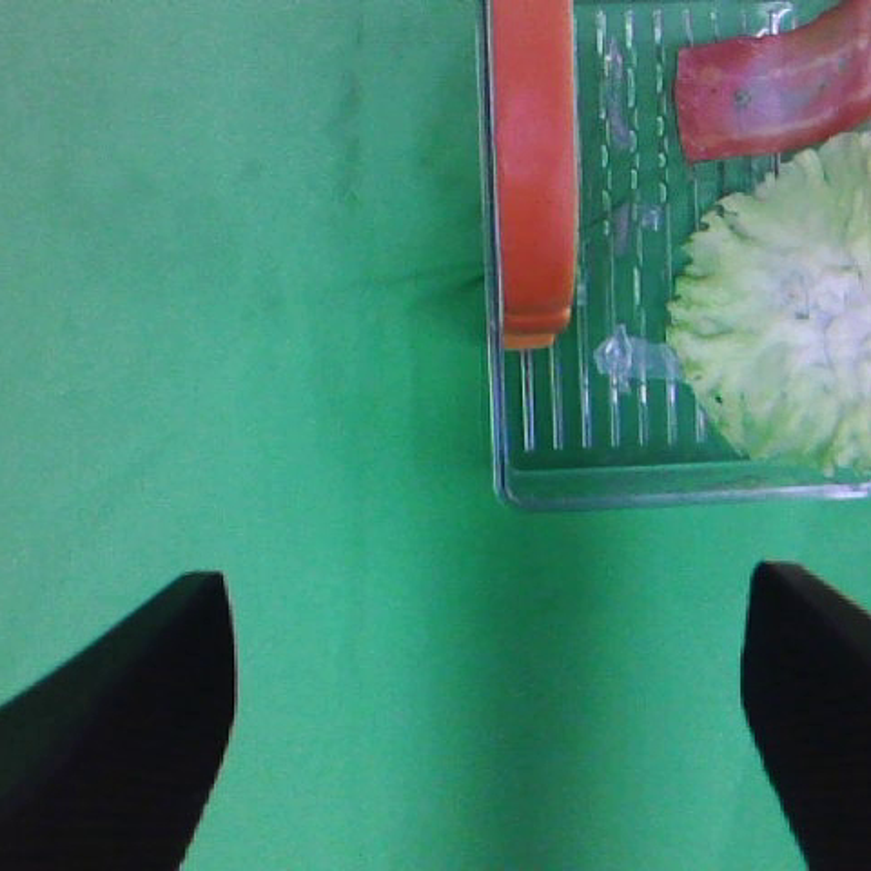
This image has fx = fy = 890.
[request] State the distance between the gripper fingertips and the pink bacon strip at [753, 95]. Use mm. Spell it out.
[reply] two hundred seventy-eight millimetres
